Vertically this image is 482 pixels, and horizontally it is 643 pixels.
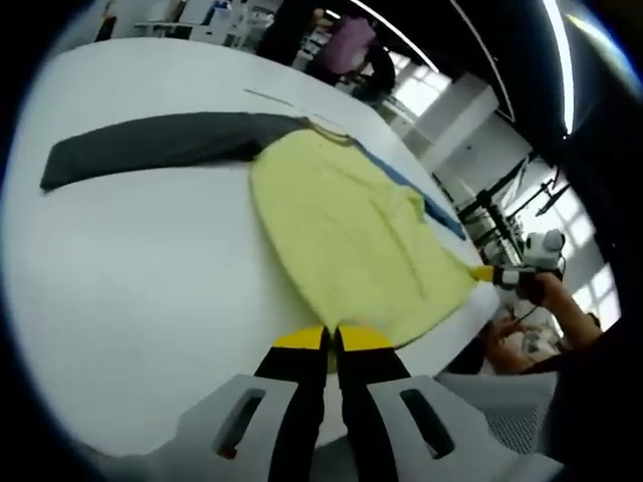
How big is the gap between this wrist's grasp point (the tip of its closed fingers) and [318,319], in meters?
0.047

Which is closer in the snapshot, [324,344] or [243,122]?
[324,344]

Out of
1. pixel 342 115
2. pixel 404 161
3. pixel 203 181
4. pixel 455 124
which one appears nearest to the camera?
pixel 203 181

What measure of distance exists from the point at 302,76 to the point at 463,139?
14.816 feet

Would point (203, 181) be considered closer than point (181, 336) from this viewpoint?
No

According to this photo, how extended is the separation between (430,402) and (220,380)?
0.123m

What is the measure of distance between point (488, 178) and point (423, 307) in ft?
16.281

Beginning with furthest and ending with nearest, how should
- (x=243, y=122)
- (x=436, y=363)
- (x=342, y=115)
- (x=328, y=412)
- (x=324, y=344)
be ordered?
(x=342, y=115) → (x=243, y=122) → (x=436, y=363) → (x=328, y=412) → (x=324, y=344)

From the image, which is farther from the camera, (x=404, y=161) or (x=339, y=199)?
(x=404, y=161)

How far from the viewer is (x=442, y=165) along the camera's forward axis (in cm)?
451.8

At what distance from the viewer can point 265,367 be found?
71 millimetres

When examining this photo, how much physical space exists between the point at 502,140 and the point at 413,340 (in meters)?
5.417

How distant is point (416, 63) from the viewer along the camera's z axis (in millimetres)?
4123

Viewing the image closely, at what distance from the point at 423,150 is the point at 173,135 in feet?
14.412

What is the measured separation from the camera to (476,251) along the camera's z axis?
1.958 feet

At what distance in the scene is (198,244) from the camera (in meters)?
0.146

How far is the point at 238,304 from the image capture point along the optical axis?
14.0cm

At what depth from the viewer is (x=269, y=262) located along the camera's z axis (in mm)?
174

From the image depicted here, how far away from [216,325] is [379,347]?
0.106m

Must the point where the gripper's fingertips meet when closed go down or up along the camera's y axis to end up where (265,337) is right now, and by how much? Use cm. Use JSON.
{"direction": "down", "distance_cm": 2.3}

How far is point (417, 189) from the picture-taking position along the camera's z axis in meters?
0.541

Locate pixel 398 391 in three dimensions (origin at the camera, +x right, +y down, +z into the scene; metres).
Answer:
(0.023, 0.052, 0.055)

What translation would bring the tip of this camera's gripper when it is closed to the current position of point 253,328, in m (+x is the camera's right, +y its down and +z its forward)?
(-0.052, 0.016, 0.012)

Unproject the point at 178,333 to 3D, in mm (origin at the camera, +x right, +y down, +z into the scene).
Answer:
(-99, 63, 102)

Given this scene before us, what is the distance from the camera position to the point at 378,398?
5.2 cm

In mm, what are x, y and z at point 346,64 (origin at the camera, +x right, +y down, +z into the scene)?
(143, -1562, 1482)

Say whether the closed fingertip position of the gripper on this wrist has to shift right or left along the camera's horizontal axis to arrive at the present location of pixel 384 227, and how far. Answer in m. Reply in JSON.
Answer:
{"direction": "right", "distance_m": 0.078}
